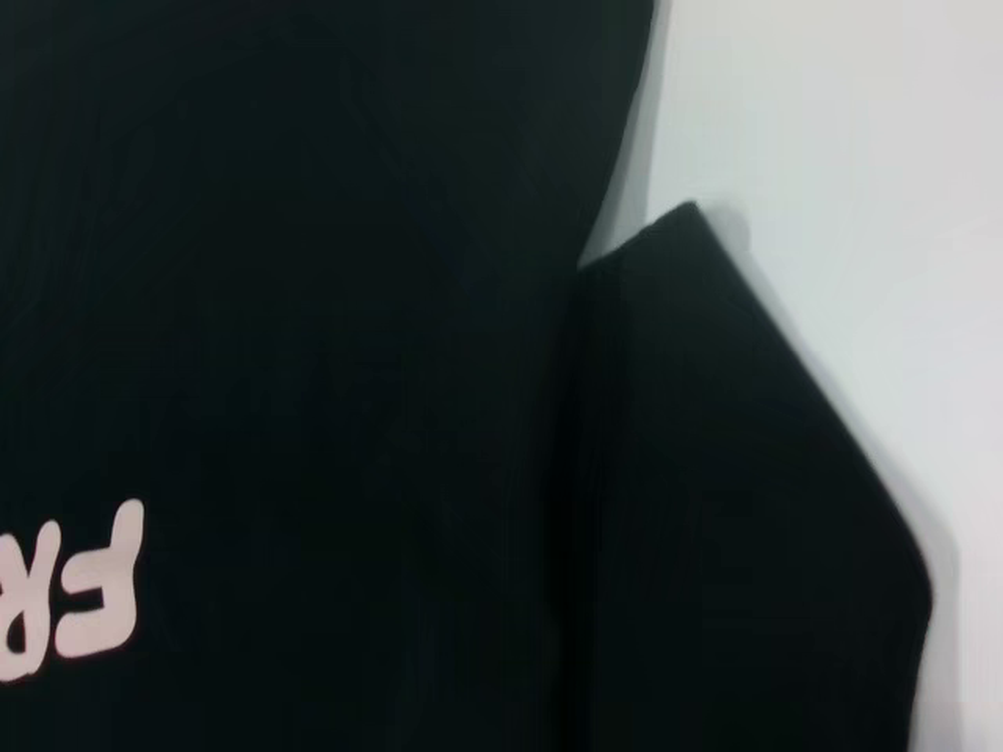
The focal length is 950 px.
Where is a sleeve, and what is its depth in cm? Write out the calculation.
Position in the image: (737, 516)
Edges: (557, 477), (879, 477)
Apparent size = 879 − 557 = 322 px
Physical size ≈ 7.5 cm
Distance from the camera = focal length × physical size / apparent size = 950 × 7.5 / 322 = 22.1 cm
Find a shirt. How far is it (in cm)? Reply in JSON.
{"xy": [315, 315], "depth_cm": 30.0}
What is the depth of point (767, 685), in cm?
20.0
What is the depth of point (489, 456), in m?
0.251
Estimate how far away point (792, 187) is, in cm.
24.0
